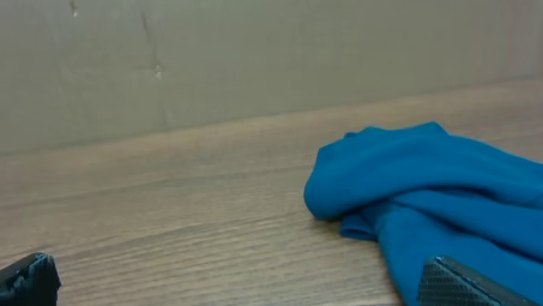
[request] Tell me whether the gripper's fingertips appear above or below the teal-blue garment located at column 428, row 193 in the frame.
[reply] Below.
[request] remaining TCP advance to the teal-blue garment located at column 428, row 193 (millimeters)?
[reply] 179 millimeters.
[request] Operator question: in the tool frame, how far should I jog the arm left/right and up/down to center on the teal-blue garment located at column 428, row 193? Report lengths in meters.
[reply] Right by 0.145 meters, down by 0.094 meters.
